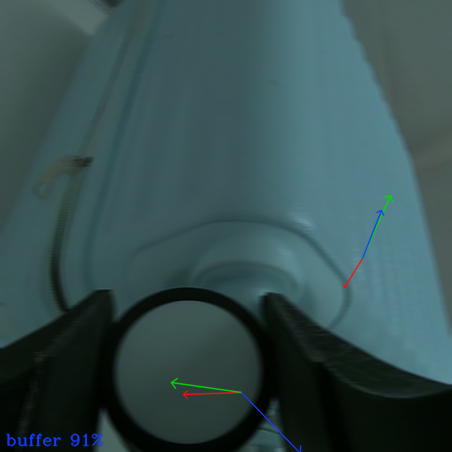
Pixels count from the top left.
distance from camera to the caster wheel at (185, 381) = 11.7 cm.
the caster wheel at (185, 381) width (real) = 5.1 cm.
